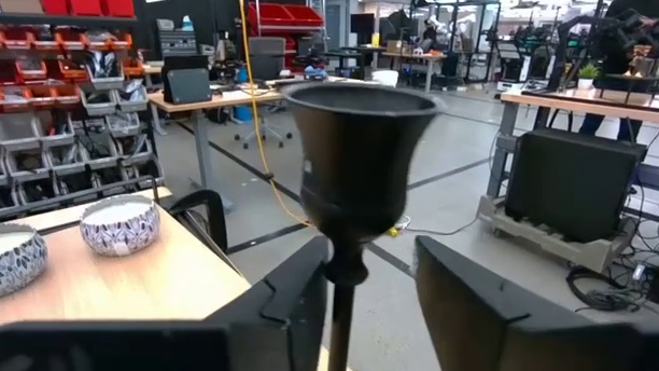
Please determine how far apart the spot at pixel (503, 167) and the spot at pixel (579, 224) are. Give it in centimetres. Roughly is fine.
60 centimetres
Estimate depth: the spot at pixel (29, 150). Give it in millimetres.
1849 millimetres
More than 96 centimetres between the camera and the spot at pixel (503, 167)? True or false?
True
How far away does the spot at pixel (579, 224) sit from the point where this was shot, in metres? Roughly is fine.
1.82 metres
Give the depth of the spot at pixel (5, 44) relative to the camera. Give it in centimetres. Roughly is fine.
170 centimetres
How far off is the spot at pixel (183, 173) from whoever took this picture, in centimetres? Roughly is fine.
309 centimetres
